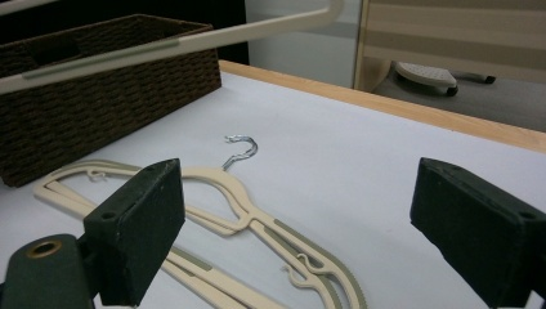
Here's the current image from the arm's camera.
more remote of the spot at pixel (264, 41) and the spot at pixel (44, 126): the spot at pixel (264, 41)
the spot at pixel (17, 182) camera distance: 36.1cm
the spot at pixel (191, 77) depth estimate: 50.7cm
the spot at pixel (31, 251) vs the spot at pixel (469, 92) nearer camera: the spot at pixel (31, 251)
